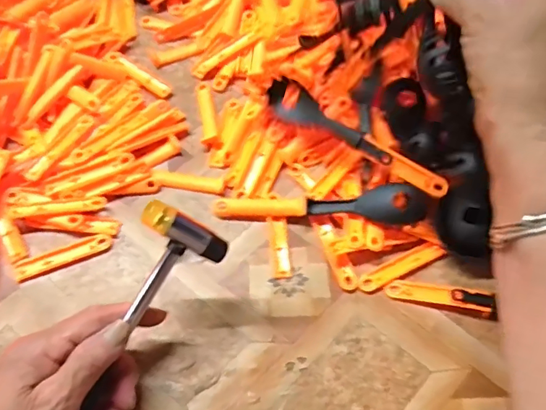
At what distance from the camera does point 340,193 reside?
409mm

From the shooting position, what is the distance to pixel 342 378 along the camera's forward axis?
344mm

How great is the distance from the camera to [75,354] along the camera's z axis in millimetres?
280

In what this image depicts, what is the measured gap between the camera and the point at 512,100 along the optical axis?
0.265 m

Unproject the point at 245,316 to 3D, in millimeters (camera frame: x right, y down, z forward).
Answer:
(-21, 85, 362)

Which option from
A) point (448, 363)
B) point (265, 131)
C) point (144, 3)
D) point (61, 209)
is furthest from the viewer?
point (144, 3)

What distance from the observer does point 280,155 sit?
16.66 inches

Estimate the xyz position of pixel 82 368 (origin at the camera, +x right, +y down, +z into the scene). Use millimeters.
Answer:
(-112, 96, 275)

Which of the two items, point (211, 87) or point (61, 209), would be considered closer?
point (61, 209)

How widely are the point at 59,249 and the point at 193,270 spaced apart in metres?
0.113

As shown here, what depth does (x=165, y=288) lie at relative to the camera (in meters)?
0.366

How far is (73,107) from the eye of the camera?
435 mm

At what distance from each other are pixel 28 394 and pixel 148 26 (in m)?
0.385

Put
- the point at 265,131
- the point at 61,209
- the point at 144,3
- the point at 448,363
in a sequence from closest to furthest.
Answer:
the point at 448,363 → the point at 61,209 → the point at 265,131 → the point at 144,3

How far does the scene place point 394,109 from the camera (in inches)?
15.64

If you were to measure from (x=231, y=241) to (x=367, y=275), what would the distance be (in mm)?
112

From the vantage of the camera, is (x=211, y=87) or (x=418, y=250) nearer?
(x=418, y=250)

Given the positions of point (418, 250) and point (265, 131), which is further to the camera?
point (265, 131)

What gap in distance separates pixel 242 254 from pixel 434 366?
0.166 meters

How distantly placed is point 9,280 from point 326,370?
25.4cm

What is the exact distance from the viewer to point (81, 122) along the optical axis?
415mm

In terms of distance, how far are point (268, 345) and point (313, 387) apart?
0.141 feet

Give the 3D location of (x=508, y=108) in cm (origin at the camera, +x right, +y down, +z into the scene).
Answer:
(13.0, -5.3, 26.6)
